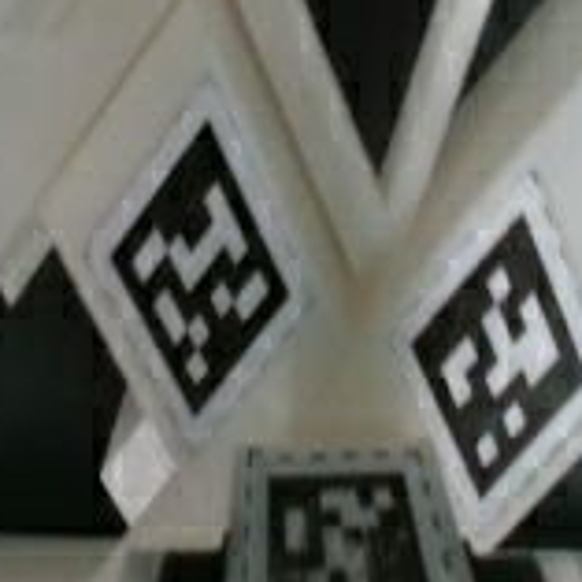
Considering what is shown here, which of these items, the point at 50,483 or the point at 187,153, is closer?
the point at 187,153

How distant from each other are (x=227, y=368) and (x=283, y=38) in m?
0.030

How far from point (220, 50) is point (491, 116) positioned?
4.4 cm

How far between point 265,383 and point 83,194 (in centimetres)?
3.2

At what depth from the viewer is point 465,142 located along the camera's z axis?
0.096m

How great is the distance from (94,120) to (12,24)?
16mm

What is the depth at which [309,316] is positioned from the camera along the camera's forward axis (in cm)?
9.1

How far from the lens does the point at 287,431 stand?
0.095 metres

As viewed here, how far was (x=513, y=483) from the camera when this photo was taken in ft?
0.309

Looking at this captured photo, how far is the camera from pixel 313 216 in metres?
0.093

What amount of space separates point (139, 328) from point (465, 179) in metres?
0.052

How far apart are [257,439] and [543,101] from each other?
0.172 ft

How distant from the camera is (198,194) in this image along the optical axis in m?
0.087

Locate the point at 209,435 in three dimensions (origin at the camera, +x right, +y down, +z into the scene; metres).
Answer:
(-0.013, 0.013, 0.095)

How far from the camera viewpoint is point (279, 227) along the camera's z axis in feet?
0.288

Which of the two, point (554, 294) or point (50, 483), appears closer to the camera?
point (554, 294)

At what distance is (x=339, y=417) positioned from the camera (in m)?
0.094

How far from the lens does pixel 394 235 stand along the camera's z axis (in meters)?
0.096

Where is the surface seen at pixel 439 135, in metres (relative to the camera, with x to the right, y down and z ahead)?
(0.024, -0.014, 0.093)

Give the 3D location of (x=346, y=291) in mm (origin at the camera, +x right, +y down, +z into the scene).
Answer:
(9, 0, 95)
